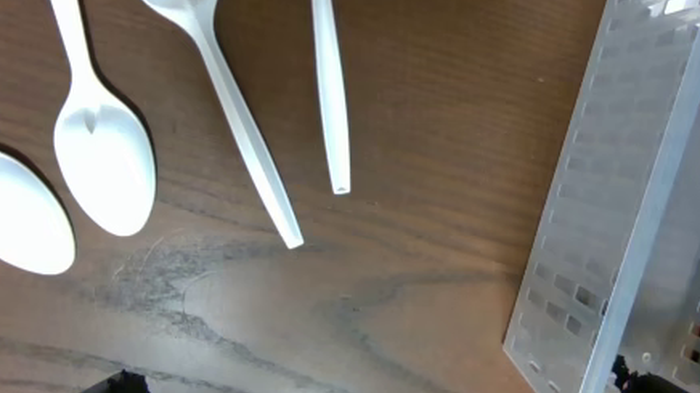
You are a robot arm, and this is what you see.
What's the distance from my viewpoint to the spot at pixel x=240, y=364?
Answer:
I'd say 0.253 m.
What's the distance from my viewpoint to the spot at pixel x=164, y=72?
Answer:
I'd say 0.229 m.
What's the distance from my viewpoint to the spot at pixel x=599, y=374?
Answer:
I'd say 0.180 m.
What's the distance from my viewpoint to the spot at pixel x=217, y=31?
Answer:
I'd say 0.230 m.
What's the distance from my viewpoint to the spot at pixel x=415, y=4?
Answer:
I'd say 0.240 m.
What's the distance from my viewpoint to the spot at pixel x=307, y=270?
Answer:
I'd say 0.251 m.
